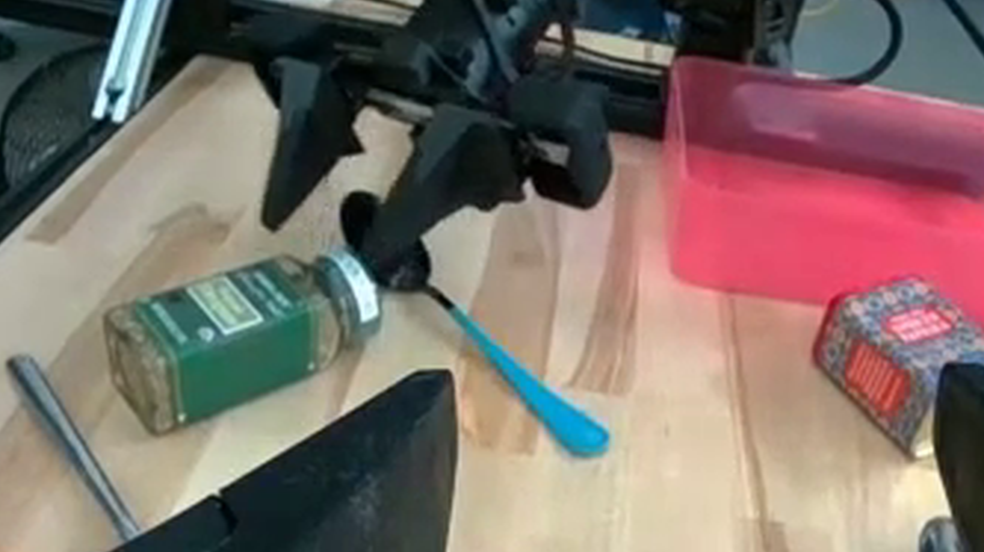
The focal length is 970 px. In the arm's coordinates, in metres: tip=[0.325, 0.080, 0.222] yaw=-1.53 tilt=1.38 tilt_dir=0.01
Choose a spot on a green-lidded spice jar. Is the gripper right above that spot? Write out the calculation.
Green-lidded spice jar: pixel (229, 337)
Going straight down, the gripper lands: below the image
Gap right in the image ≈ -0.147 m
Gap up in the image ≈ 0.226 m
Image right, in the arm's axes = (cos(yaw), sin(yaw)) = (cos(-1.53), sin(-1.53)) = (0.041, -0.999)
Image up, in the arm's axes = (-sin(yaw), cos(yaw)) = (0.999, 0.041)
Move = gap right × image right + gap up × image up = -0.147 × (0.041, -0.999) + 0.226 × (0.999, 0.041) = (0.220, 0.156) m
Target = tip + move = (0.325, 0.080) + (0.220, 0.156) = (0.545, 0.236) m
Distance to move = √(0.220² + 0.156²) = 0.270 m
Lined up (within 0.02 m)? 0.270 ≥ 0.02, so no
